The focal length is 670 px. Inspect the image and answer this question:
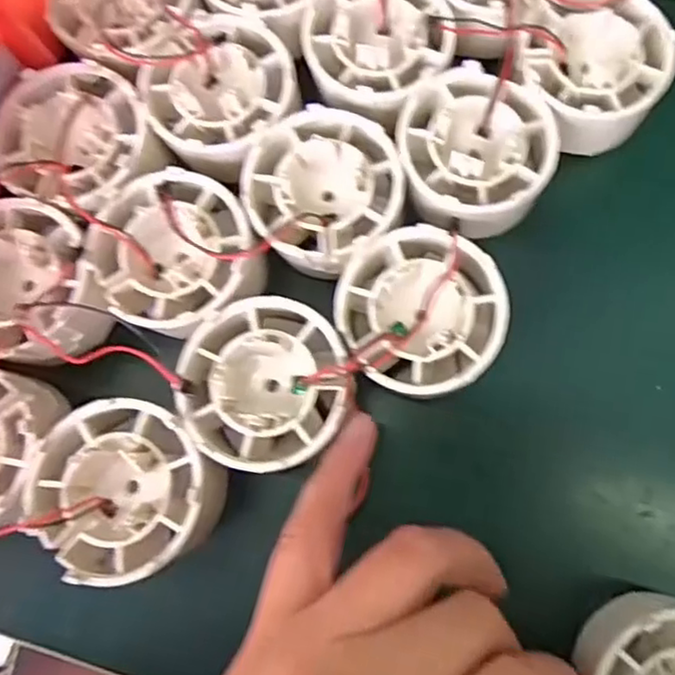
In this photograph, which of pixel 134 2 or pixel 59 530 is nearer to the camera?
pixel 59 530

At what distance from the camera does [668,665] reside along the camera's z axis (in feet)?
0.609

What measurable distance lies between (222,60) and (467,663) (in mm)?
202

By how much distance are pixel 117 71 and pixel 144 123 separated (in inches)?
0.99

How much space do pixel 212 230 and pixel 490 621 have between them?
0.464 feet

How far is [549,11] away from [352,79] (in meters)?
0.073

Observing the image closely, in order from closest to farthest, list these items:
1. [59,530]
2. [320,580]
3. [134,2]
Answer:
[320,580] < [59,530] < [134,2]

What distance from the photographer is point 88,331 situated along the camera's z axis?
0.784 feet

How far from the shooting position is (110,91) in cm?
23.2

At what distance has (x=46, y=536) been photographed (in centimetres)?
21.2

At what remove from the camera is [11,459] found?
215mm

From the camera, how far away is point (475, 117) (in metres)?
0.224

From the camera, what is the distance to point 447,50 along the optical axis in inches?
8.73

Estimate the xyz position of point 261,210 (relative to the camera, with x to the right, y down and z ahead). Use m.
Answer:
(-0.025, -0.044, 0.231)

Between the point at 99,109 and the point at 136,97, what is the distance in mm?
13

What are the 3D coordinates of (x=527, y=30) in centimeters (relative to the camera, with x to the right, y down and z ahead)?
(6.5, -10.5, 21.7)

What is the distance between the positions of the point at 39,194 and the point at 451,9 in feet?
0.503

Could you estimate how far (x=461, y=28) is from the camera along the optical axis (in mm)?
222

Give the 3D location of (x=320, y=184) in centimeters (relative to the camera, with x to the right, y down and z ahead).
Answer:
(-0.6, -5.3, 23.1)

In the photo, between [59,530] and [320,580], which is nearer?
[320,580]

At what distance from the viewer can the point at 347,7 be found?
0.231m

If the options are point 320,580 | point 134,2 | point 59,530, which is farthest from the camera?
point 134,2
